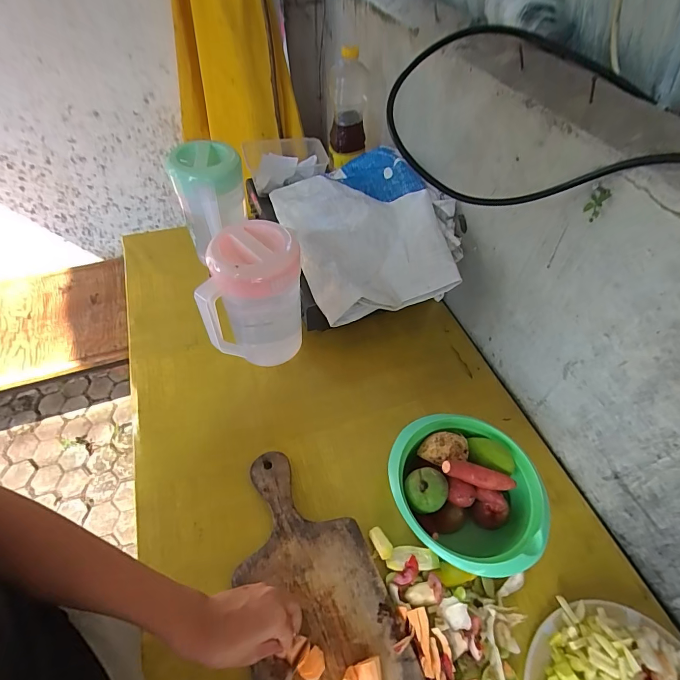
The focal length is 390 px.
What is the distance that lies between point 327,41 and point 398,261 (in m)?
0.553

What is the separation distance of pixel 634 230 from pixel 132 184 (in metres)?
1.239

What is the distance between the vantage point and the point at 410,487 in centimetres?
47.4

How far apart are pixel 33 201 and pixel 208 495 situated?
3.511 feet

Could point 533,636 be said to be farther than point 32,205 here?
No

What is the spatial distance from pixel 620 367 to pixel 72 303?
4.271ft

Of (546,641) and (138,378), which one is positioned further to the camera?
(138,378)

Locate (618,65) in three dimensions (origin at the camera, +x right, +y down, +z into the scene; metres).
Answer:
(0.314, -0.310, 0.438)

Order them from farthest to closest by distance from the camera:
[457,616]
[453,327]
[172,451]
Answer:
[453,327], [172,451], [457,616]

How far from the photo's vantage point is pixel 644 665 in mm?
417

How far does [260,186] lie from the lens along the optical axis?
82.5 centimetres

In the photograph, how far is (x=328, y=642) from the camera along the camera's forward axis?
43.6 centimetres

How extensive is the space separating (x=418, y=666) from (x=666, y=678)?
0.260m

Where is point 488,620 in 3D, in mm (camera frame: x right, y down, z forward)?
(169, 320, 443)

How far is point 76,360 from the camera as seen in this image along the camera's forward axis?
1.005 metres

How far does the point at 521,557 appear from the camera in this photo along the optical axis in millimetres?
433

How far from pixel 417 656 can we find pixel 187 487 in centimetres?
35.7

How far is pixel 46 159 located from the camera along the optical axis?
1.033m

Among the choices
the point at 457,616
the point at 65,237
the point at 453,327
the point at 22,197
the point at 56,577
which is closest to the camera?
the point at 56,577

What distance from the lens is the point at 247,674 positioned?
440 mm

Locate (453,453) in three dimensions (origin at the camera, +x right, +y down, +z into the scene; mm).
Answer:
(147, 147, 500)

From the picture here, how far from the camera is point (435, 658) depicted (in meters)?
0.421

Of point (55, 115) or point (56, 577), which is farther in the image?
point (55, 115)
